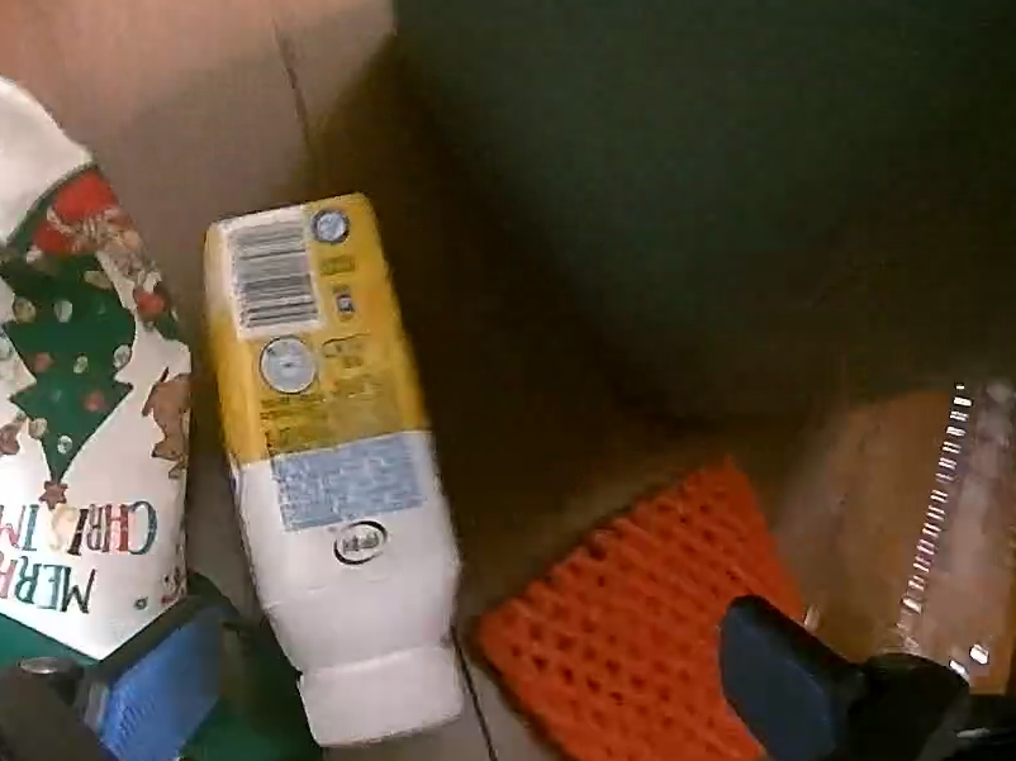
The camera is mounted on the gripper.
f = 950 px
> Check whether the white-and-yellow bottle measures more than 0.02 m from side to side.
Yes.
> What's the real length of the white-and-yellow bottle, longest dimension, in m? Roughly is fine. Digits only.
0.13
